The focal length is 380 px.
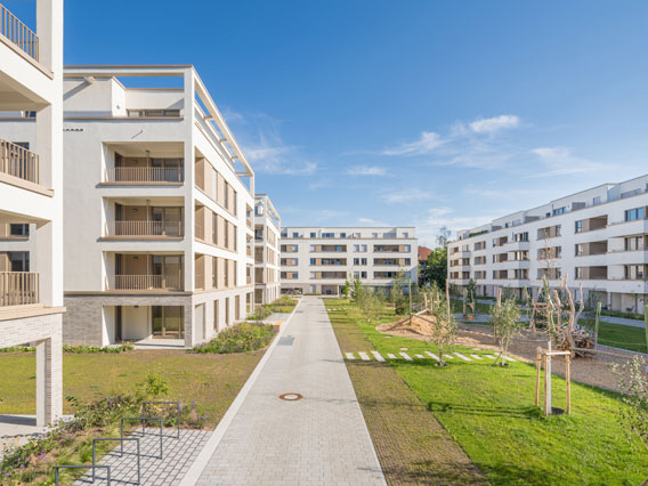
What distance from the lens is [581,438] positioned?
30.1 feet

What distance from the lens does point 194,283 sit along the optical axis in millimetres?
21623

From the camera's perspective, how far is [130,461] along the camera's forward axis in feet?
26.2

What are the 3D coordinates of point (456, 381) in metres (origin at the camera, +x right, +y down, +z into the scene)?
(4.91, 5.14, 14.21)

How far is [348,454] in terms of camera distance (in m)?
8.40

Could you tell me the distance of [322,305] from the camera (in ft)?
172

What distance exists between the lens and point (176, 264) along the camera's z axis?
2352 cm

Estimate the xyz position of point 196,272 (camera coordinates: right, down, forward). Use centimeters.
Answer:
(-797, 182, 2360)

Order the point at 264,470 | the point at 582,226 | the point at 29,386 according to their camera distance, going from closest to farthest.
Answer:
the point at 264,470, the point at 29,386, the point at 582,226

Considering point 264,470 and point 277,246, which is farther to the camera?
point 277,246

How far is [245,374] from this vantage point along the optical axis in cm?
1536

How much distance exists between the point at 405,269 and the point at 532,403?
216ft

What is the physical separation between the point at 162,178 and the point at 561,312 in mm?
23059

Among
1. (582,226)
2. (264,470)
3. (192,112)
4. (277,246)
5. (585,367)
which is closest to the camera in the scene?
(264,470)

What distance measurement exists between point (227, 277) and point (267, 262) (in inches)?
800

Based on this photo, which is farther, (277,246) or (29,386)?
(277,246)

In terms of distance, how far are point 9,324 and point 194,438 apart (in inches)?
201

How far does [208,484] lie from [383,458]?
3641 millimetres

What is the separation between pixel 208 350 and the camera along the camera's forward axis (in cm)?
1979

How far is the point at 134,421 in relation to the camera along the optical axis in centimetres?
1017

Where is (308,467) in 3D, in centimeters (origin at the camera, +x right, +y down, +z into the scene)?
(-33, 461, 783)

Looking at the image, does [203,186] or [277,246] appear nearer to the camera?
[203,186]

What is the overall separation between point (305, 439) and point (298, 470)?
1.46m
